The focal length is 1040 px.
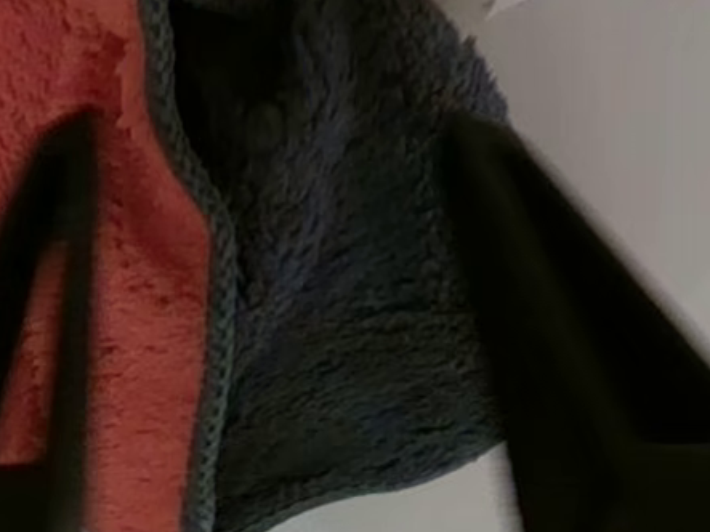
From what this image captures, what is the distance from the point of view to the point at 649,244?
201 millimetres

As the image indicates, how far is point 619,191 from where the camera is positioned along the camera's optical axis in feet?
0.64

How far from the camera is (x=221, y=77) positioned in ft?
0.50

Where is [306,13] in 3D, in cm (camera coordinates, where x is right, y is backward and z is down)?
(-0.7, -14.7, -3.6)

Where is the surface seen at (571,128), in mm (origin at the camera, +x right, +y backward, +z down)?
(38, -191, -25)

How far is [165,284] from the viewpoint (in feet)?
0.51

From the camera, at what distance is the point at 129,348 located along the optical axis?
161 mm

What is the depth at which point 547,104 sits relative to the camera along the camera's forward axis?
189 mm

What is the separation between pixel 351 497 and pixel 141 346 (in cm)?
6.6

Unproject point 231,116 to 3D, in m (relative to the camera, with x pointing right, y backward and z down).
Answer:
(-0.019, -0.152, -0.022)

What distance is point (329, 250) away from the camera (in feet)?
0.56

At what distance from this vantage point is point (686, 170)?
19.7 cm

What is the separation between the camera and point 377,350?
0.602ft
